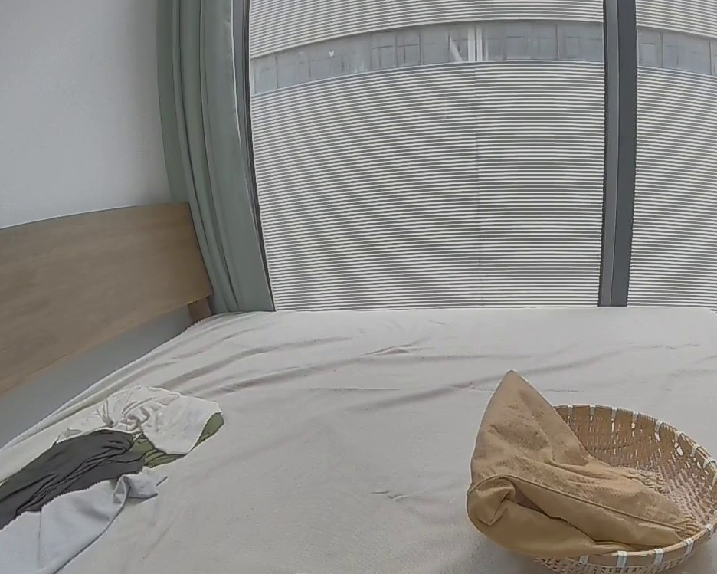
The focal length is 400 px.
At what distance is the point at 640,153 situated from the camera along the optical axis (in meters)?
1.11

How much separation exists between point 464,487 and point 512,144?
125.4cm

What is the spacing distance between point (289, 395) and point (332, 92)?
1.20 m

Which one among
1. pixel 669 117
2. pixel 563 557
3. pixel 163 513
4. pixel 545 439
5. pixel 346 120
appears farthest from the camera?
pixel 346 120

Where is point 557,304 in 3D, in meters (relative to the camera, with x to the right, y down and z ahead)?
(0.733, 0.045, 1.370)

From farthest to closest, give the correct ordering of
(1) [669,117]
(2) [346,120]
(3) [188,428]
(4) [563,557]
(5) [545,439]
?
1. (2) [346,120]
2. (1) [669,117]
3. (3) [188,428]
4. (5) [545,439]
5. (4) [563,557]

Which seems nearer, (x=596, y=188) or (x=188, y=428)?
(x=188, y=428)

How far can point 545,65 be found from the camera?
4.165ft

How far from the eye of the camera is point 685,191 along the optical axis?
1.07 m

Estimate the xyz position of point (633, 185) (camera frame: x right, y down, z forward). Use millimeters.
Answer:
(874, -385, 1124)

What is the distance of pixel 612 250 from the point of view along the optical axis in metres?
1.20

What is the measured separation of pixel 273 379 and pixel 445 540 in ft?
2.05

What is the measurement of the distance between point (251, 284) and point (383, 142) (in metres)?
0.74

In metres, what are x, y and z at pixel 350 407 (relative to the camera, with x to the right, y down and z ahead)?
(-0.021, 0.221, 0.735)

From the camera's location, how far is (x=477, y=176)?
1.41 meters

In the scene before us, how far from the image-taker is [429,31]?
1.39 metres

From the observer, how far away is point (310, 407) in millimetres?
762

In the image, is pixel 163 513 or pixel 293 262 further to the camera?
pixel 293 262

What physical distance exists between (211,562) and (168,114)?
168.0 cm

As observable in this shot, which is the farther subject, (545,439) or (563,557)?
(545,439)

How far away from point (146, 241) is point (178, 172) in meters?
0.35

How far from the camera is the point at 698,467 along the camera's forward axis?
11.92 inches

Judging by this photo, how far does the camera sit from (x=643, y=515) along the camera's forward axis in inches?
9.16
